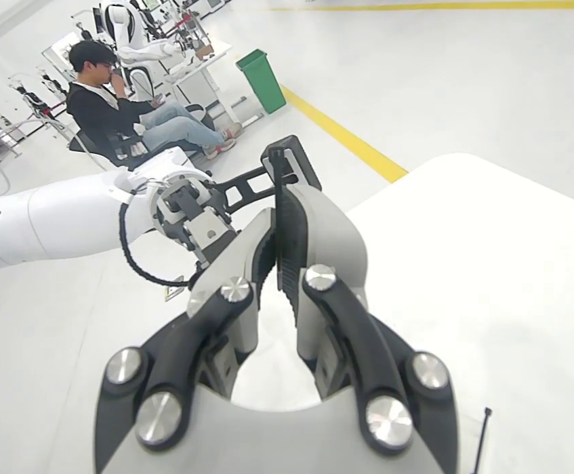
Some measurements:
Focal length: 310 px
**Depth estimate for the table located at column 495, row 278, please. Give it in m. Roughly is fine.**
0.4m

**Say which is nearer to the lens: the surface at column 48, row 426 or the surface at column 346, row 103.**
the surface at column 48, row 426

**Does the surface at column 116, row 253 sit beyond the 1.5m mark from the camera?**
yes

**Compute the depth of the surface at column 3, row 226 in camera coordinates. Give it in m. Roughly is fine.**
0.3m

**Checking: how far is the table located at column 495, row 278 from the surface at column 3, row 226? Give it in m. Roughly is fine.**
0.6m

**Is the surface at column 530, row 90 less than 3m out from the lens?**
yes

**What is the distance between the surface at column 530, row 90 and the surface at column 464, row 4, measured point to point? Give it in m. Roughly is fine.**
1.4m

**Give me the range from the camera to the surface at column 464, row 4. Give it in m. Roughly is fine.**
2.3m

